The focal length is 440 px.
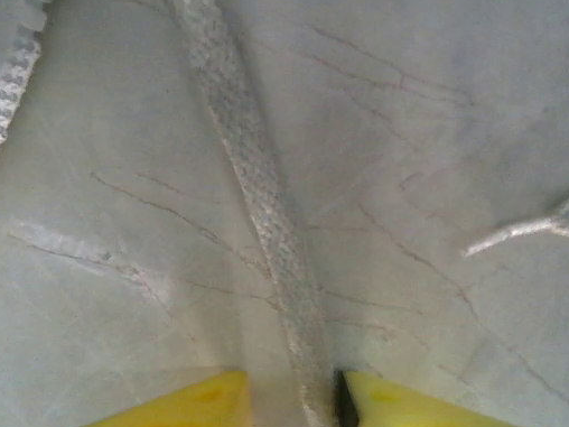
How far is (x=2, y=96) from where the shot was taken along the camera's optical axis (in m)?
0.081

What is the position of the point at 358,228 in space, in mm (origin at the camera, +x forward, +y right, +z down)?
(84, 14, 3)

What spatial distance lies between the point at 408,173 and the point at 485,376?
4.6cm

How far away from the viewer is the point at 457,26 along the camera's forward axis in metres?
0.076

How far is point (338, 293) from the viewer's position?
3.42 inches

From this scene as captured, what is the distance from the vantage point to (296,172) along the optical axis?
82 mm

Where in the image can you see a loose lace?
(260, 205)

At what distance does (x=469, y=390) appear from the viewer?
0.296 ft

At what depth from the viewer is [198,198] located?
84mm

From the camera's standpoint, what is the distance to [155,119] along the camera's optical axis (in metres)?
0.081

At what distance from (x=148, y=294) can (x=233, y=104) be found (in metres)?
0.041

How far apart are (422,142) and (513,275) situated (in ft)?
0.105

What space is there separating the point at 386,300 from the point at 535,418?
43 millimetres

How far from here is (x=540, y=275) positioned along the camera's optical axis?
0.277 feet

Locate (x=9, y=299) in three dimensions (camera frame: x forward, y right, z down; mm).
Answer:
(90, -57, 18)
